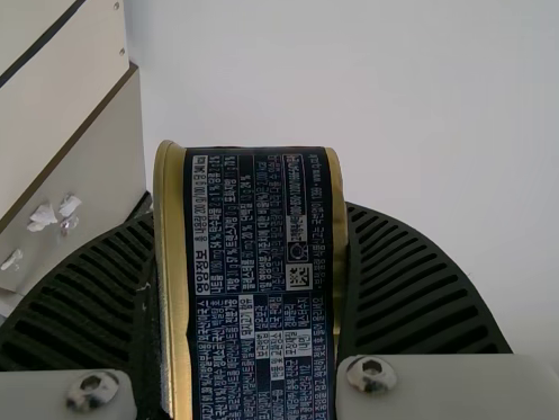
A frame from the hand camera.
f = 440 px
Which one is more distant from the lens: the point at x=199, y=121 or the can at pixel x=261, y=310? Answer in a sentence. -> When the point at x=199, y=121 and the can at pixel x=261, y=310 are compared by camera distance, the farther is the point at x=199, y=121.
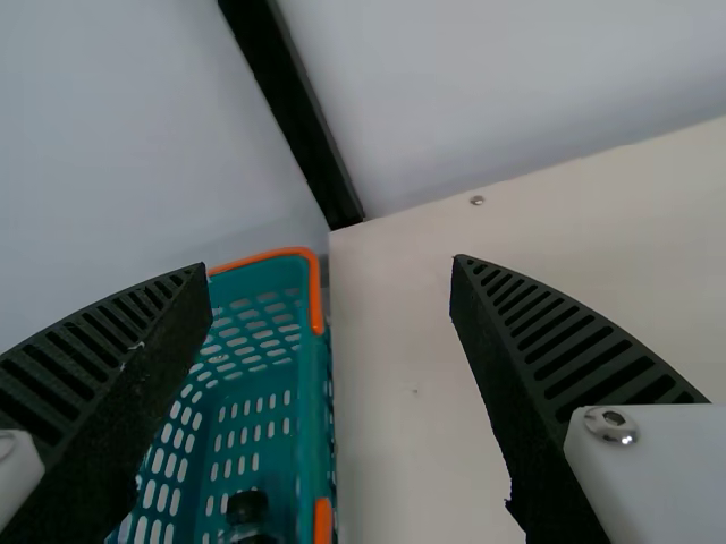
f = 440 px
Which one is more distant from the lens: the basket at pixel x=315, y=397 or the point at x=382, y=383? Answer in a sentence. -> When the basket at pixel x=315, y=397 and the point at x=382, y=383 are compared by camera distance, the farther is the point at x=382, y=383.
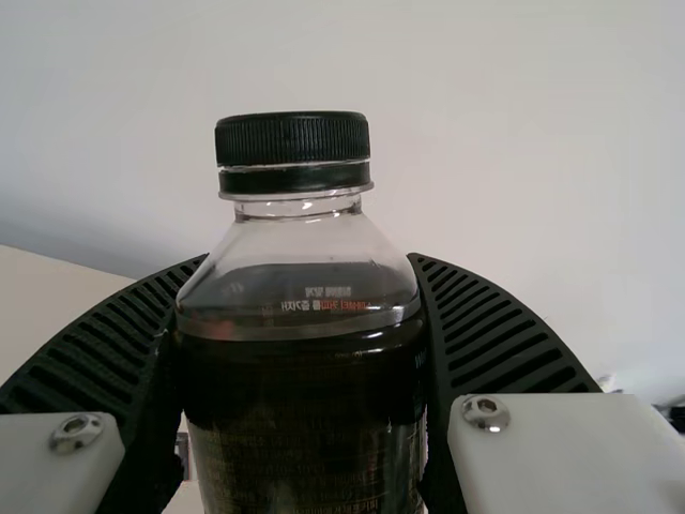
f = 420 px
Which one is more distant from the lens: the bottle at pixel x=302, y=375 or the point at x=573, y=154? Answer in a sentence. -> When the bottle at pixel x=302, y=375 and the point at x=573, y=154 are compared by camera distance, the farther is the point at x=573, y=154.
